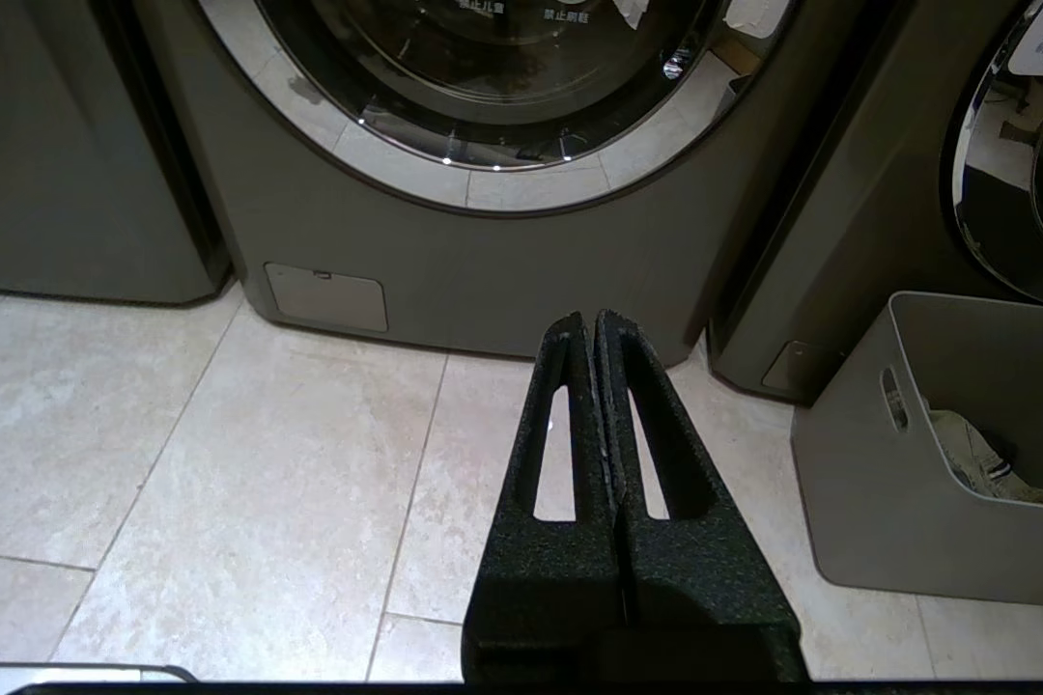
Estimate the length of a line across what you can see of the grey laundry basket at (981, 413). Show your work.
True size ≈ 37.4 cm
Opposite edges: (965, 596), (991, 300)
Size in the image = √((991 - 965)² + (596 - 300)²) = 297 px
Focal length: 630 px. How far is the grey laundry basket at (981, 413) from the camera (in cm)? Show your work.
Distance from the camera = focal length · true size / size in the image = 630 · 37.4 / 297 = 79.3 cm
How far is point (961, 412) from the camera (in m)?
0.911
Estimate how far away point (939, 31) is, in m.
0.562
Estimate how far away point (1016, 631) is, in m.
0.812
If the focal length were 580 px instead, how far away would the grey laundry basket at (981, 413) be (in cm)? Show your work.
Distance from the camera = focal length · true size / size in the image = 580 · 37.4 / 297 = 73.0 cm
